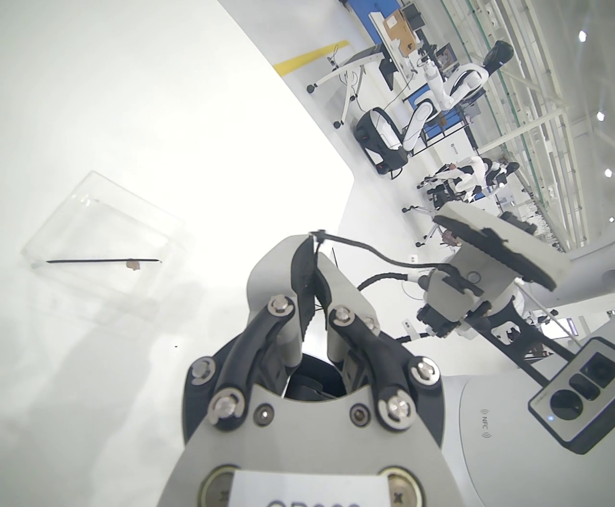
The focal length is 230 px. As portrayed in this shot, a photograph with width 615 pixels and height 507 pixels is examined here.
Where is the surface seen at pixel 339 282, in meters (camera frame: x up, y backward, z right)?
(-0.014, -0.112, 0.013)

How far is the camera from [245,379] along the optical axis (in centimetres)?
6.7

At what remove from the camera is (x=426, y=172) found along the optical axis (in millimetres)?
4360

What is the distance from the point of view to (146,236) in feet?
0.820

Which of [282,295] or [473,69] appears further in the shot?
[473,69]

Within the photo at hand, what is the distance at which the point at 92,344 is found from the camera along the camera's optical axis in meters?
0.192

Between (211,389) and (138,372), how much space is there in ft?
0.678

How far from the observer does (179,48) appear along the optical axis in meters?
0.361

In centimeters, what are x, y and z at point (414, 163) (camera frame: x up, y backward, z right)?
(160.4, -407.1, 180.3)

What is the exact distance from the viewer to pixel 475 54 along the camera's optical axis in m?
4.123

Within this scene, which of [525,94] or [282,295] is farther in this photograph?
[525,94]

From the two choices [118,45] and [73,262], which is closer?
[73,262]

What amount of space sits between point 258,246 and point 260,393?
0.307 meters

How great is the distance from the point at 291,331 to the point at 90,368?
21.6 centimetres

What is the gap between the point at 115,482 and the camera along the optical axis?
0.170 metres

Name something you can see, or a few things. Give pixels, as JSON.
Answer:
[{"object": "clear tray", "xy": [110, 216]}, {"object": "spare tie", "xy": [103, 260]}]

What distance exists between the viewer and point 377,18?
1692 mm

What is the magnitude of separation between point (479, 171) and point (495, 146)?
1.865m
